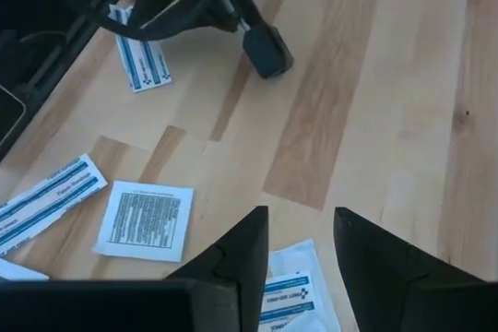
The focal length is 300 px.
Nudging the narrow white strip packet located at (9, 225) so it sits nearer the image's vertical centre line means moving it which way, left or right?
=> right
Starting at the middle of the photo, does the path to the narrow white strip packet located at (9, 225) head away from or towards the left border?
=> towards
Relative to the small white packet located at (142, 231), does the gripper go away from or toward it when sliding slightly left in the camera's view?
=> toward
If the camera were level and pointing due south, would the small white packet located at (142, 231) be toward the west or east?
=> east
